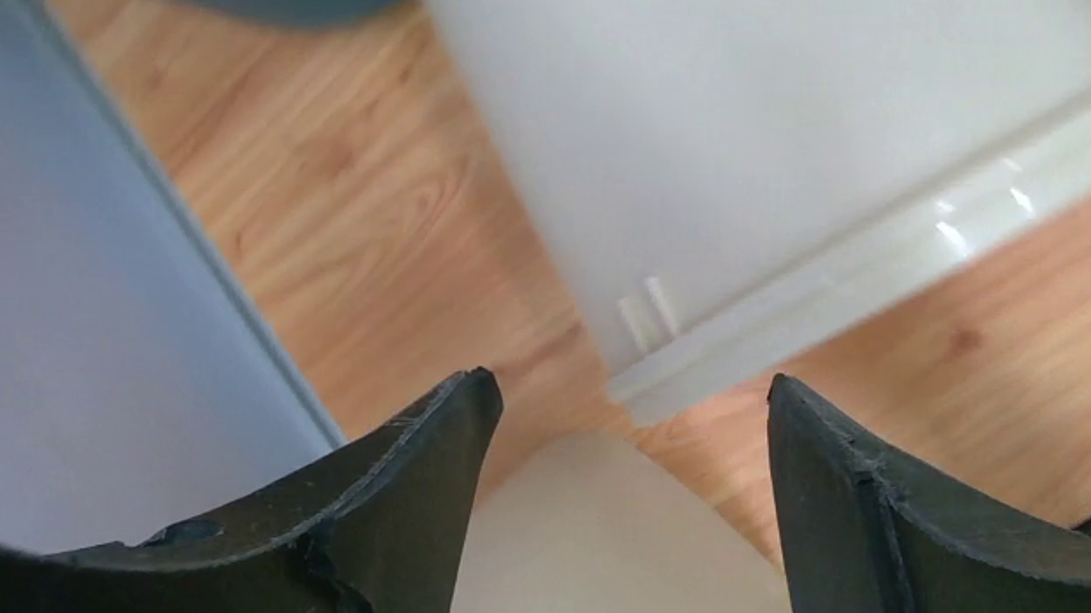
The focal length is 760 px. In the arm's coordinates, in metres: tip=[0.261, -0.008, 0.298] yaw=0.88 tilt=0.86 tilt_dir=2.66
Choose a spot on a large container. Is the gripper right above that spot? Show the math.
Large container: pixel (815, 72)
Spot straight below the gripper: (679, 353)
Error right in the image ≈ 0.036 m
Error up in the image ≈ 0.077 m
Image right, in the arm's axes = (cos(yaw), sin(yaw)) = (cos(0.88), sin(0.88)) = (0.637, 0.771)
Image up, in the arm's axes = (-sin(yaw), cos(yaw)) = (-0.771, 0.637)
Move = error right × image right + error up × image up = 0.036 × (0.637, 0.771) + 0.077 × (-0.771, 0.637) = (-0.036, 0.077) m
Target = tip + move = (0.261, -0.008) + (-0.036, 0.077) = (0.225, 0.069) m
Length of the move = √((-0.036)² + 0.077²) = 0.085 m
Lined up (within 0.02 m)? 0.085 ≥ 0.02, so no
